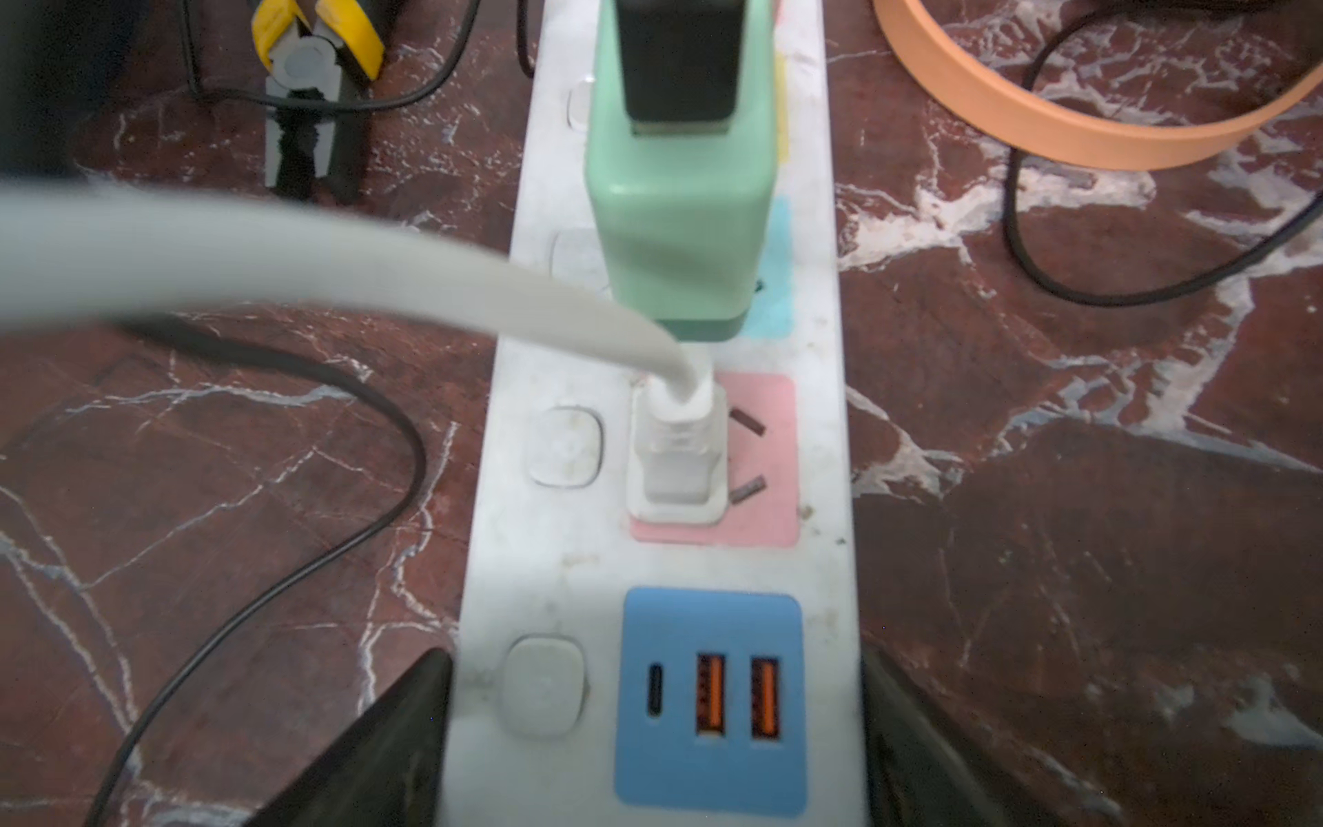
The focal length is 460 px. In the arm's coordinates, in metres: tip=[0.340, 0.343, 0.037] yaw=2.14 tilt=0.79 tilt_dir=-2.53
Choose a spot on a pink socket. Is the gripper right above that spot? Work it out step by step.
Pink socket: at (769, 457)
Spot straight below the gripper: (653, 673)
Error right in the image ≈ 0.023 m
Error up in the image ≈ 0.038 m
Image right, in the arm's axes = (cos(yaw), sin(yaw)) = (cos(2.14), sin(2.14)) = (-0.539, 0.842)
Image up, in the arm's axes = (-sin(yaw), cos(yaw)) = (-0.842, -0.539)
Move = error right · image right + error up · image up = 0.023 · (-0.539, 0.842) + 0.038 · (-0.842, -0.539) = (-0.044, -0.001) m
New position = tip + move = (0.340, 0.343) + (-0.044, -0.001) = (0.296, 0.342) m
Length of the move = √((-0.044)² + (-0.001)²) = 0.044 m
Lined up (within 0.02 m)? 0.044 ≥ 0.02, so no
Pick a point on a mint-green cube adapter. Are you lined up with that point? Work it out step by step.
Mint-green cube adapter: at (679, 199)
Spot straight below the gripper: (653, 673)
Error right in the image ≈ 0.006 m
Error up in the image ≈ 0.061 m
Image right, in the arm's axes = (cos(yaw), sin(yaw)) = (cos(2.14), sin(2.14)) = (-0.539, 0.842)
Image up, in the arm's axes = (-sin(yaw), cos(yaw)) = (-0.842, -0.539)
Move = error right · image right + error up · image up = 0.006 · (-0.539, 0.842) + 0.061 · (-0.842, -0.539) = (-0.055, -0.028) m
New position = tip + move = (0.340, 0.343) + (-0.055, -0.028) = (0.285, 0.315) m
Length of the move = √((-0.055)² + (-0.028)²) = 0.062 m
Lined up (within 0.02 m)? 0.062 ≥ 0.02, so no
